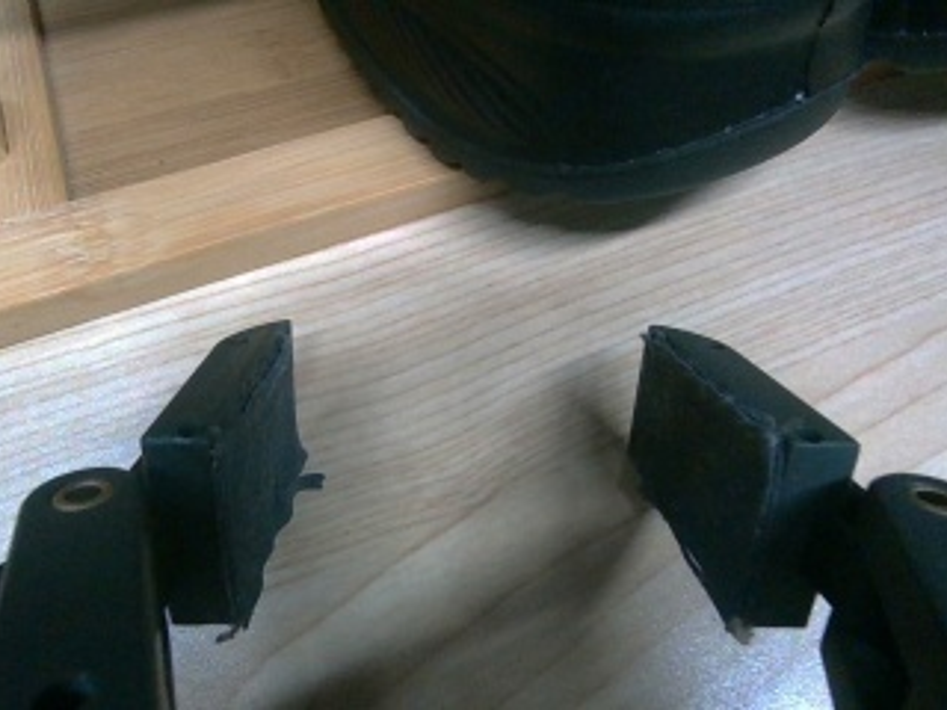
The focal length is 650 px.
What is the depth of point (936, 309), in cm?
12.1
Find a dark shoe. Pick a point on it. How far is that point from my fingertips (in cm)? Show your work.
Where the fingertips would meet: pixel (463, 398), depth ≈ 11.4 cm
Dark shoe: pixel (593, 99), depth ≈ 9.5 cm
Forward = object depth - fingertip depth = 9.5 - 11.4 = -1.9 cm
Right of the fingertips ≈ 1.8 cm
Down from the fingertips ≈ -4.6 cm
Distance = sqrt(forward^2 + right^2 + down^2) = sqrt((-1.9)^2 + 1.8^2 + (-4.6)^2) = 5.3 cm
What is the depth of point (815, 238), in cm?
12.9
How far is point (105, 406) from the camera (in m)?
0.110
